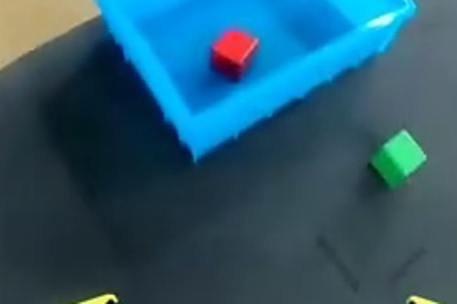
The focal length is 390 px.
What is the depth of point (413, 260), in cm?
29.4
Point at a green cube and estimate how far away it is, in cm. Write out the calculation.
Position in the image: (401, 155)
Edges: (380, 177), (414, 142)
Apparent size = √((414 - 380)² + (177 - 142)²) = 49 px
True size ≈ 4.0 cm
Depth = focal length · true size / apparent size = 390 · 4.0 / 49 = 31.8 cm
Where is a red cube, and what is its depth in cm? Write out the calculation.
Position in the image: (235, 47)
Edges: (221, 73), (242, 32)
Apparent size = √((242 - 221)² + (73 - 32)²) = 46 px
True size ≈ 3.9 cm
Depth = focal length · true size / apparent size = 390 · 3.9 / 46 = 33.1 cm
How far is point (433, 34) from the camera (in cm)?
38.9
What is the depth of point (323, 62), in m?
0.288
